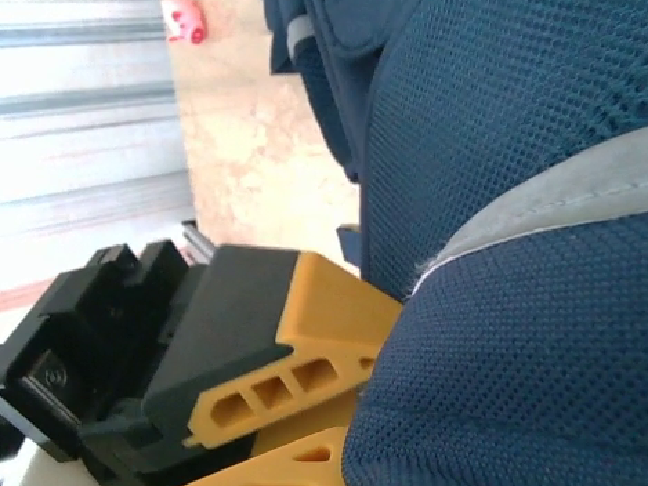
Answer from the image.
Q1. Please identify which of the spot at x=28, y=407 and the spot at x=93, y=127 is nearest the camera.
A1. The nearer one is the spot at x=28, y=407.

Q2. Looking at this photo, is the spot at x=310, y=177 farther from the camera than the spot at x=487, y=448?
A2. yes

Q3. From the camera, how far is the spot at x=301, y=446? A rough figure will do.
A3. About 80 millimeters.

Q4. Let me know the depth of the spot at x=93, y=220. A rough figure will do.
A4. About 701 millimeters.

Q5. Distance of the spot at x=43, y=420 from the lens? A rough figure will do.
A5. It's 139 millimeters away.

